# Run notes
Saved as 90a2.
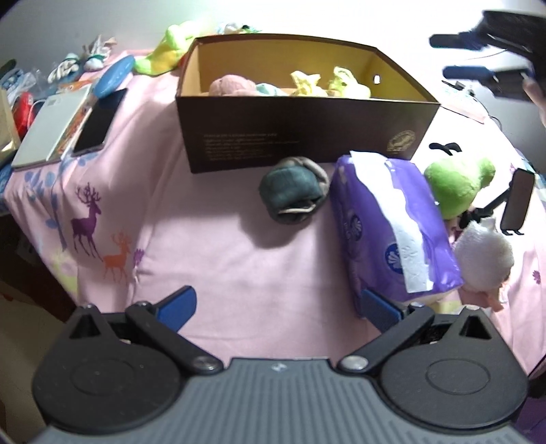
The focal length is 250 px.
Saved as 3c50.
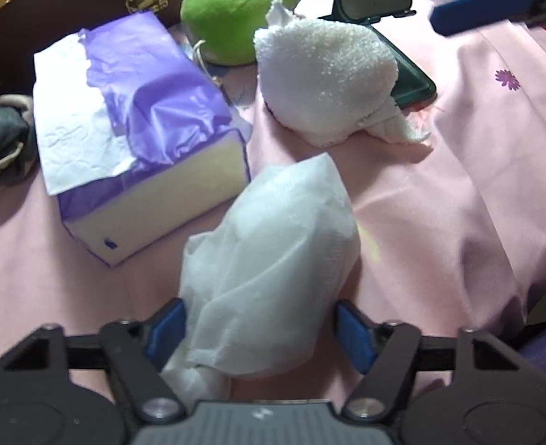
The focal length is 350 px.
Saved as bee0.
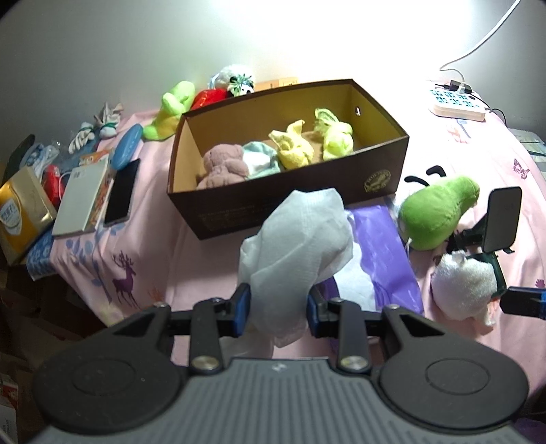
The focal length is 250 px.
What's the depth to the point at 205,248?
It's 14.6 in away.
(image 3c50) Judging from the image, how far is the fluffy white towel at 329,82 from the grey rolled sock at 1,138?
Straight line: 8.9 in.
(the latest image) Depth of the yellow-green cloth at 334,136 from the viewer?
Maybe 16.1 in.
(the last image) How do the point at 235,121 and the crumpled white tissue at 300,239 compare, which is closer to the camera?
That's the crumpled white tissue at 300,239.
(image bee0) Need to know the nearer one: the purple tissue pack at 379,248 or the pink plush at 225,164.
Going with the purple tissue pack.
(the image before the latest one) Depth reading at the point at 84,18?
Looks like 8.9 in.
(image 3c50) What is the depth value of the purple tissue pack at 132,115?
That's 6.2 in.
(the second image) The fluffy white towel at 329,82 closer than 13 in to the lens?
yes
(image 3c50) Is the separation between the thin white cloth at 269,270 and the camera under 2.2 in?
no
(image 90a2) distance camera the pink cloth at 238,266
Maybe 9.6 in.
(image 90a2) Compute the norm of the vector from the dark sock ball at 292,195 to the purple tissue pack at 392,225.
The distance is about 3.8 in.
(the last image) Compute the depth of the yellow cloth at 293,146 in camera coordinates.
It's roughly 15.9 in from the lens.
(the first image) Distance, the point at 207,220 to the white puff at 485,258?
Roughly 12.1 in.
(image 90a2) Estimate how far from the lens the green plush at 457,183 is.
I'd estimate 9.8 in.
